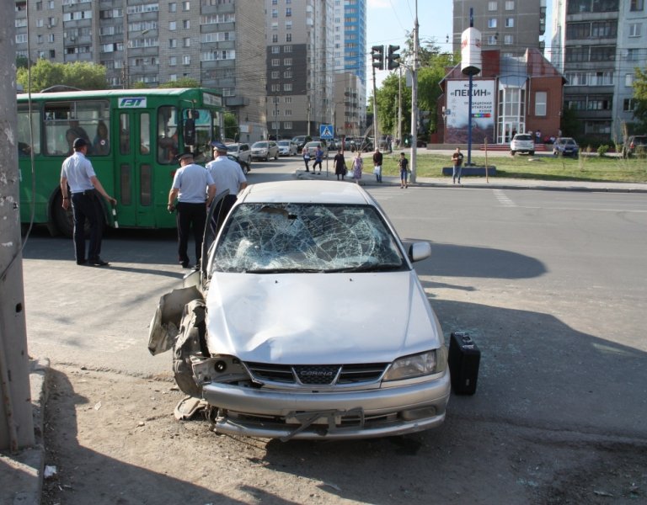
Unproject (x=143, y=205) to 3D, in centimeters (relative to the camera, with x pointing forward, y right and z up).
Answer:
(1201, -346, 90)

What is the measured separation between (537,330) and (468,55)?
128 ft

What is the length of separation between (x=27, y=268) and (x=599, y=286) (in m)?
8.41

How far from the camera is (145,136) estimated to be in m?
12.0

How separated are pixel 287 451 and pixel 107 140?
9648 mm

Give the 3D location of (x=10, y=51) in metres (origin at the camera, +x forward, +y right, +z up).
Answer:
(3.59, -1.80, 1.15)

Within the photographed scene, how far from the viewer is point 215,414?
13.5 feet

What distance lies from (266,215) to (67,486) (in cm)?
270

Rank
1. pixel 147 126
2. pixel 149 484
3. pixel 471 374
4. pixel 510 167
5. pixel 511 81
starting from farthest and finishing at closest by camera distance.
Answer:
1. pixel 511 81
2. pixel 510 167
3. pixel 147 126
4. pixel 471 374
5. pixel 149 484

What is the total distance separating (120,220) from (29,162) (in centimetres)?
228

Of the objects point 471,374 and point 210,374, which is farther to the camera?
point 471,374

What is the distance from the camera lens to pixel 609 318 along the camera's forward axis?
705 centimetres

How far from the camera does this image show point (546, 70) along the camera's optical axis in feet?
203

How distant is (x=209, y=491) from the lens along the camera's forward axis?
354 cm

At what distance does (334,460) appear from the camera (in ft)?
12.9

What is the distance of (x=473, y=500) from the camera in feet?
11.5

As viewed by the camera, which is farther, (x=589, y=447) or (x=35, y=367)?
(x=35, y=367)

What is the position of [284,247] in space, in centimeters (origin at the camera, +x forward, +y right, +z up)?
(514, -32, 4)

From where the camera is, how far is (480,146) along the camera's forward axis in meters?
60.5

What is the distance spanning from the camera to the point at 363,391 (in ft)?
12.1

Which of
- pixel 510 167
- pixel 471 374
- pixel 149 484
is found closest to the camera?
pixel 149 484

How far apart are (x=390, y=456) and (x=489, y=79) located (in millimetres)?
61477
